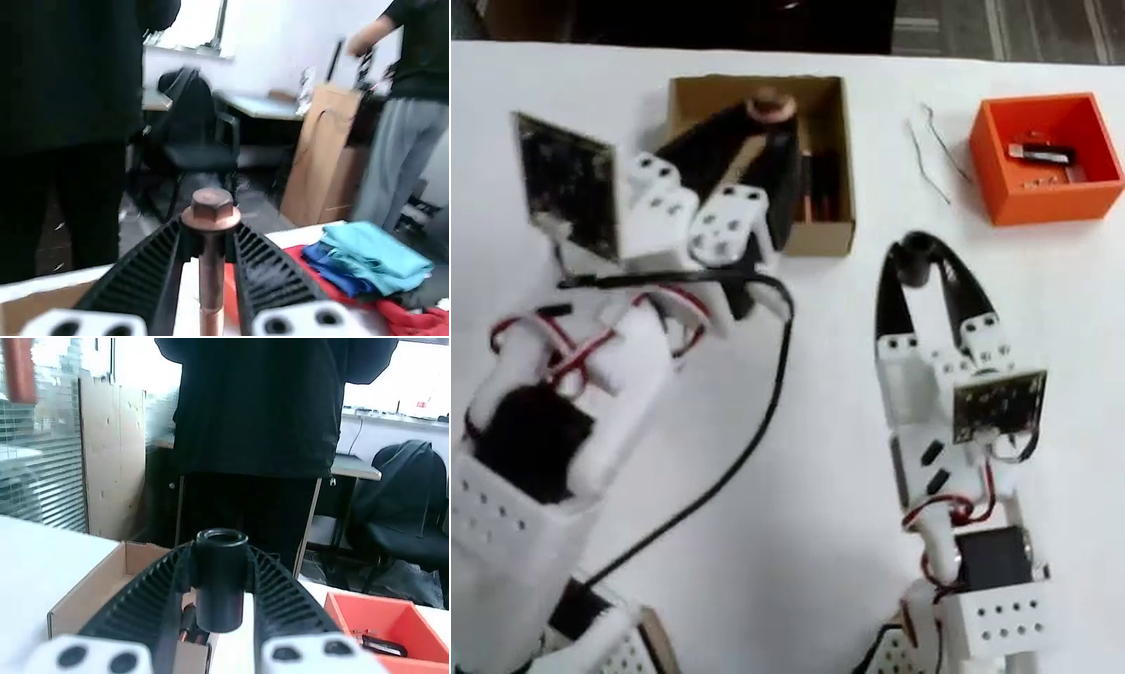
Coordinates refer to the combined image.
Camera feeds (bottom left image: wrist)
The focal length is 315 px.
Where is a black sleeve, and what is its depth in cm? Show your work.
Location: (221, 580)
Endpoints: (221, 528), (221, 632)
Size in pixels = 632 - 528 = 104 px
Actual size ≈ 4.3 cm
Distance from the camera = focal length * actual size / size in pixels = 315 * 4.3 / 104 = 13.0 cm
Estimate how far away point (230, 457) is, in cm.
75.6
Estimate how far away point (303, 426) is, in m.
0.731
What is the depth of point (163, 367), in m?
1.572
